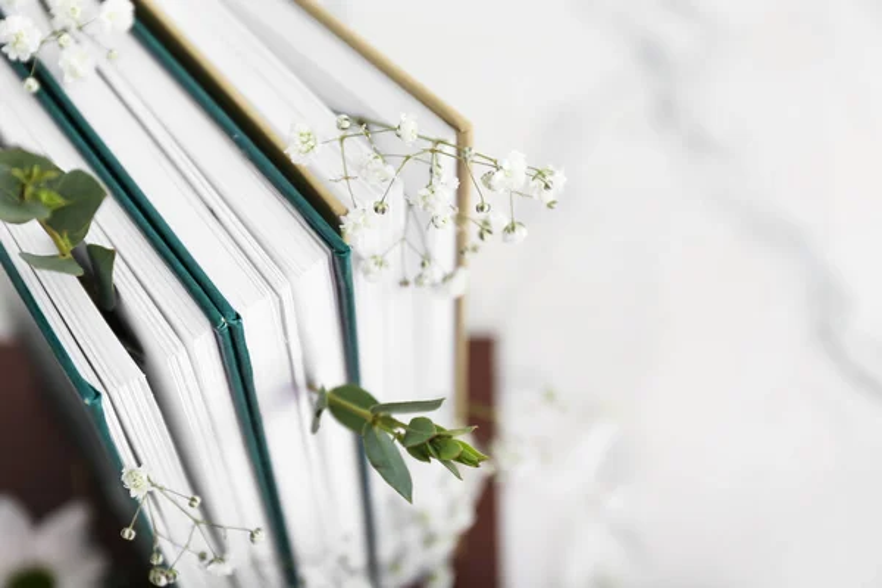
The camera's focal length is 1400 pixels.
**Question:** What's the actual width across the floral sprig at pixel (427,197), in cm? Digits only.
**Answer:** 4.7

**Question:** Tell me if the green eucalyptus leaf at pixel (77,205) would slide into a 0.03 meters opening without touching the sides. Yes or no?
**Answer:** Yes

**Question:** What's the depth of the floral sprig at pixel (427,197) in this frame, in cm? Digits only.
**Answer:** 42.5

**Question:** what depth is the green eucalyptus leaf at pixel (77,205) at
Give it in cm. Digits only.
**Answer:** 40.5

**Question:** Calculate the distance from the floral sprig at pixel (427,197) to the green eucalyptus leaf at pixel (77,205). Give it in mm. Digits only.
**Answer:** 103

